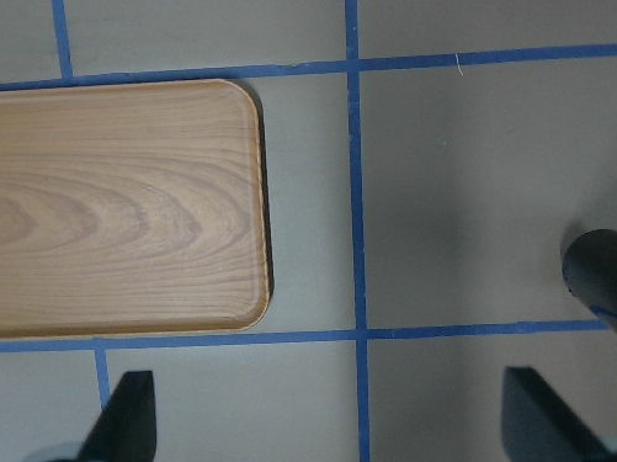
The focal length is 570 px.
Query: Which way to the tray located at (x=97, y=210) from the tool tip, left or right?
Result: Left
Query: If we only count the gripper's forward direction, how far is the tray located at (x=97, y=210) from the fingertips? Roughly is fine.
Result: 35 cm
